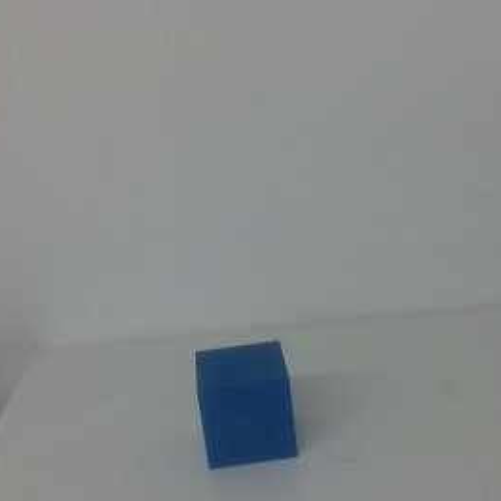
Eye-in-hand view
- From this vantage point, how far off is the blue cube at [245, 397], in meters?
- 0.468 meters
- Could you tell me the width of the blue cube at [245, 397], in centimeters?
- 5.0 centimeters
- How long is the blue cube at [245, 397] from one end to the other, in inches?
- 2.8 inches
